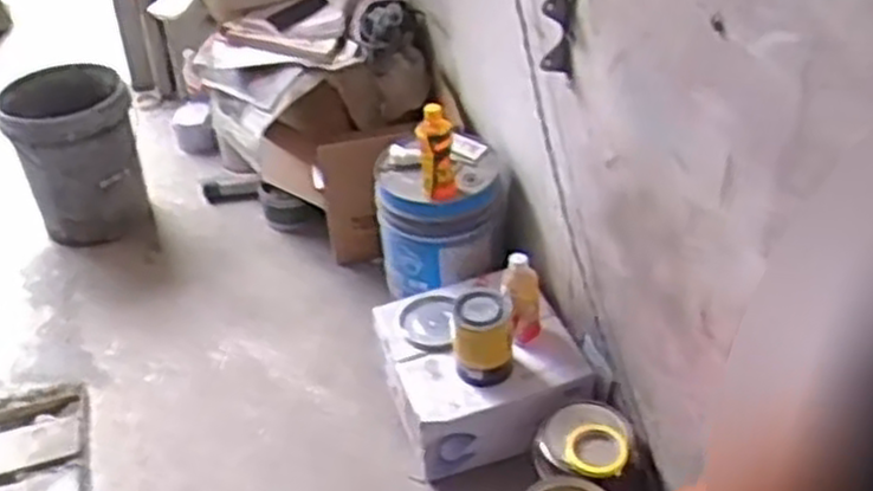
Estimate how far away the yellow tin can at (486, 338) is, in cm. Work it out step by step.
Opposite edges: (482, 289), (482, 386)
Real size ~ 17.3 cm
Size in pixels = 386 - 289 = 97 px
Focal length ~ 920 px
Distance from the camera = focal length * real size / size in pixels = 920 * 17.3 / 97 = 164.1 cm
